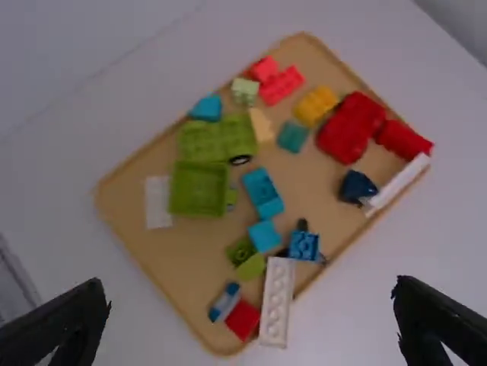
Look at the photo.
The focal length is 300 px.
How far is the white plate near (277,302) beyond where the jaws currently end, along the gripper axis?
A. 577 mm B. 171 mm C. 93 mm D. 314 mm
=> B
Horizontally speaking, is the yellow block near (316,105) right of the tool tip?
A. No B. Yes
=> B
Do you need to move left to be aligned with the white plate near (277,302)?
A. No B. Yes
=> A
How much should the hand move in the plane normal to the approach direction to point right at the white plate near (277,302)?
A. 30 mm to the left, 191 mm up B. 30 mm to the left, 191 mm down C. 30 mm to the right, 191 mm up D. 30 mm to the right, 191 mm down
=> D
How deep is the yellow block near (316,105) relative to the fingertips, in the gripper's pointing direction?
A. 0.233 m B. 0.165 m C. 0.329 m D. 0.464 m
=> C
